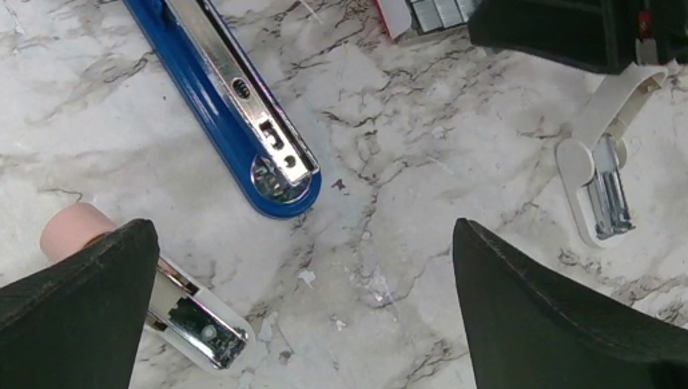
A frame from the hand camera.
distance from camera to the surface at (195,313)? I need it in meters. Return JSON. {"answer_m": 0.241}
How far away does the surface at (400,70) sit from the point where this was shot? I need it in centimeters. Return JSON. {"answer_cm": 29.9}
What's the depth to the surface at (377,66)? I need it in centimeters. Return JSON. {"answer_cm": 29.5}
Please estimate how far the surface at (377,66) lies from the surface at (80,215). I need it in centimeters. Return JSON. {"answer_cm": 16.6}
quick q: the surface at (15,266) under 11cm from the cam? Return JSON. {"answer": false}
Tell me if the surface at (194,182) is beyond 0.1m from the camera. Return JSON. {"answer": true}
